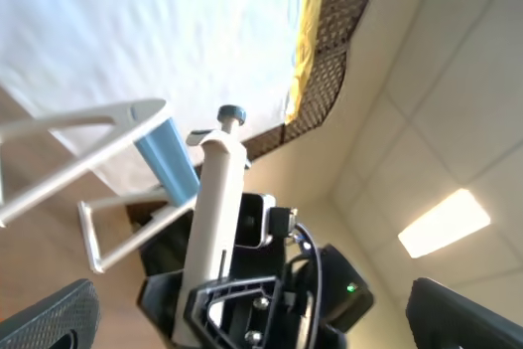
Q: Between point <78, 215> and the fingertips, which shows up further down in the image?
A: The fingertips are further down in the image.
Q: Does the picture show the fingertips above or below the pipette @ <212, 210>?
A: In the picture, the fingertips are below the pipette @ <212, 210>.
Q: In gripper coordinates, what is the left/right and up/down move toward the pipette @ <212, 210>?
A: The gripper should go 2.5 cm left and 2.5 cm down.
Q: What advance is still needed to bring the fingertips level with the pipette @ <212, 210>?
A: Around 8.9 cm forward.
